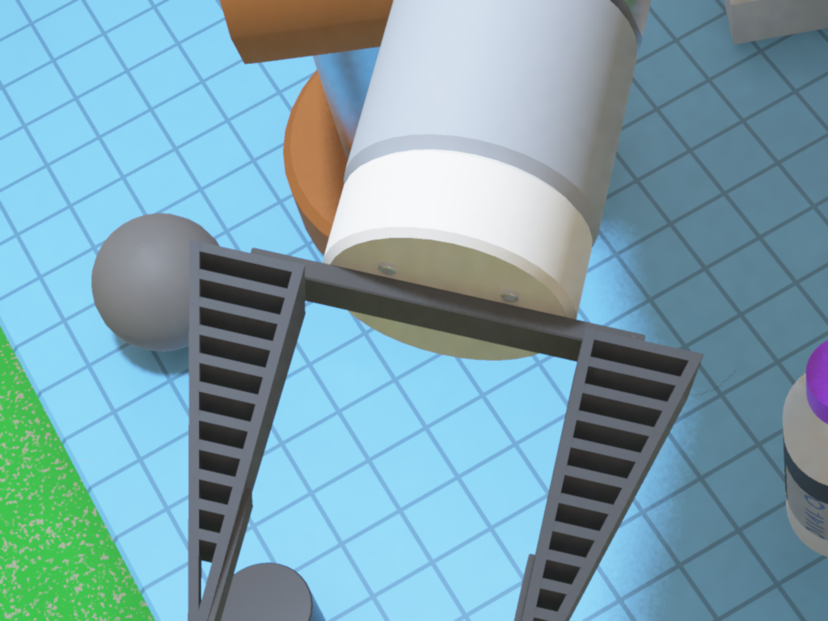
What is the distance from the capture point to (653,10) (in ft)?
3.13

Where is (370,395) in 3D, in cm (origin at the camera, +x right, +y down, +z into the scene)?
(-1.8, 3.5, 87.9)

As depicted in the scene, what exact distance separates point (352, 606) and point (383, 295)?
0.884 feet

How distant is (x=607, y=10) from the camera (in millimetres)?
612

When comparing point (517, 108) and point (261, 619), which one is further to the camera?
point (261, 619)

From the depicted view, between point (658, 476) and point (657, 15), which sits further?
point (657, 15)

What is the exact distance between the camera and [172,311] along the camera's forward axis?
0.86 metres

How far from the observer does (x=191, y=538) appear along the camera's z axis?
1.824 ft

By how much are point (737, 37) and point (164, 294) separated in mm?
272

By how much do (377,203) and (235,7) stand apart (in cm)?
19.9

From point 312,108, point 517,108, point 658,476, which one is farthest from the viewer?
point 312,108

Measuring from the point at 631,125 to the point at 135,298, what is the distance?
0.23 meters

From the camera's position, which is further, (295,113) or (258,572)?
(295,113)

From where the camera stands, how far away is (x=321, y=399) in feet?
2.89

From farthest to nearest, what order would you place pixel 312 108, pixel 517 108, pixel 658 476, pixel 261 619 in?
1. pixel 312 108
2. pixel 658 476
3. pixel 261 619
4. pixel 517 108

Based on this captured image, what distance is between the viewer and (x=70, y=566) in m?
1.85

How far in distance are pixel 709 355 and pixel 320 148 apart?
18.3 centimetres

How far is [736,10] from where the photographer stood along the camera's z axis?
91.7cm

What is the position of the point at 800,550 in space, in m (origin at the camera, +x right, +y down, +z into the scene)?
(0.145, 0.090, 0.814)

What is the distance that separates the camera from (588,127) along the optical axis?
1.958 feet

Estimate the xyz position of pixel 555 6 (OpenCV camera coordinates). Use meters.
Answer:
(0.039, -0.084, 0.602)

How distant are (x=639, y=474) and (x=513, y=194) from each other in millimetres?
81

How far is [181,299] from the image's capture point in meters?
0.86
